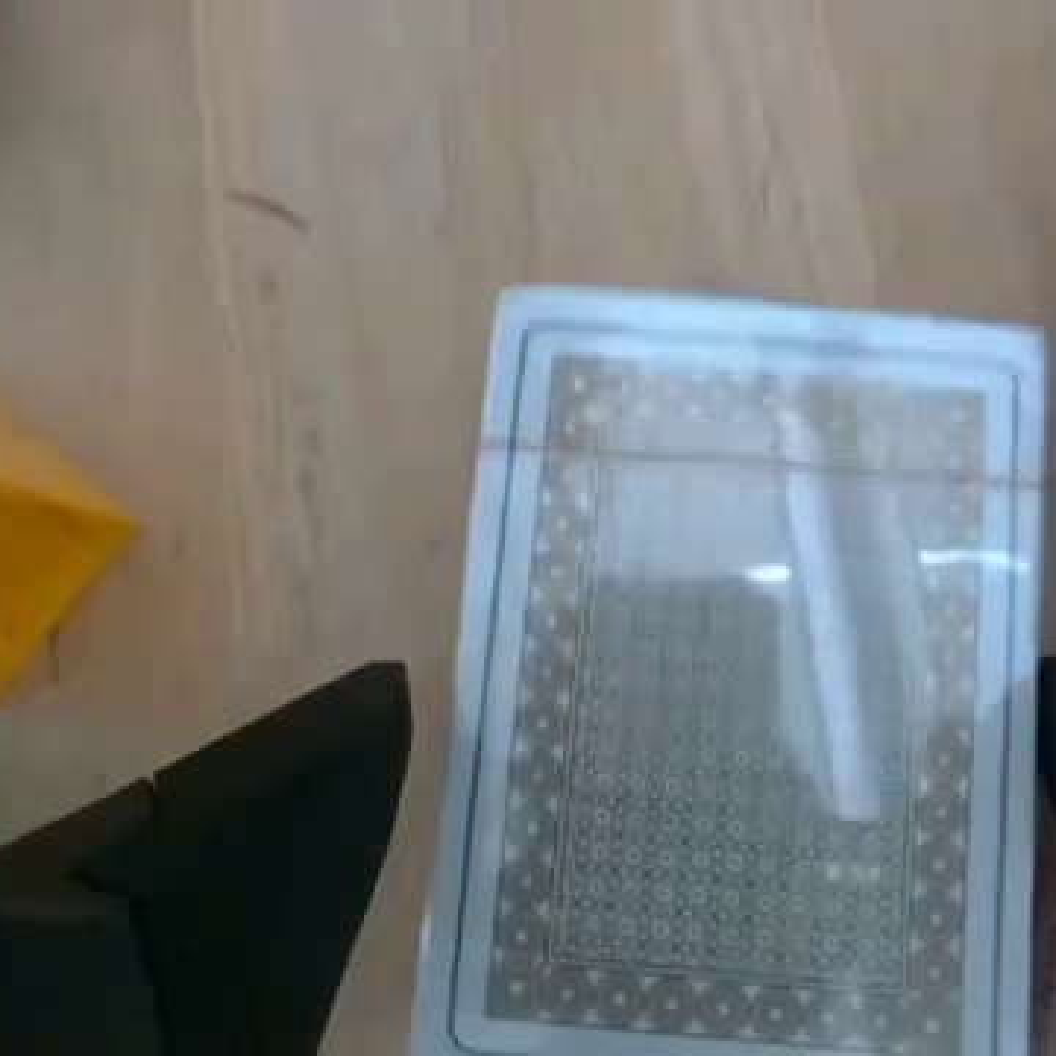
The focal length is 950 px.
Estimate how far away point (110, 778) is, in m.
0.12
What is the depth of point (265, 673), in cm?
12.1
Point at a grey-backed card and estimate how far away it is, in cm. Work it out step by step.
Position in the image: (746, 661)
Opposite edges: (457, 670), (1035, 685)
Size in the image = √((1035 - 457)² + (685 - 670)²) = 578 px
Physical size ≈ 6.2 cm
Distance from the camera = focal length × physical size / size in the image = 950 × 6.2 / 578 = 10.2 cm
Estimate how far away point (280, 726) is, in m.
0.09
